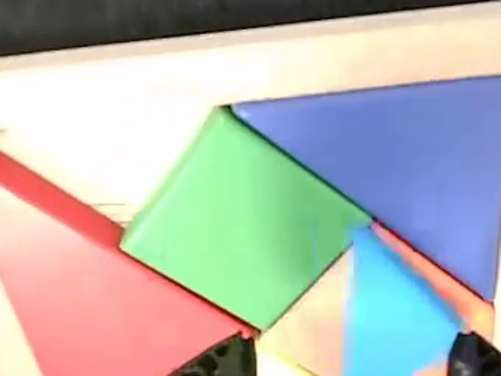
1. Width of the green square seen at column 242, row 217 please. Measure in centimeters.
Roughly 3.7 cm.
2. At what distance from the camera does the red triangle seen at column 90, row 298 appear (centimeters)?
About 14.3 cm.
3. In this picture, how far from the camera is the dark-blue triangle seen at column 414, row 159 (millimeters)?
It's about 128 mm away.
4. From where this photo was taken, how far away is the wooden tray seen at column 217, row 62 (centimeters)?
Maybe 11.8 cm.
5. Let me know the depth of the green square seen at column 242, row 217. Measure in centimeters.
About 13.3 cm from the camera.
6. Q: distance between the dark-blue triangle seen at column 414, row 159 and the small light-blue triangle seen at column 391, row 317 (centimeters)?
Estimated: 3.4 cm.
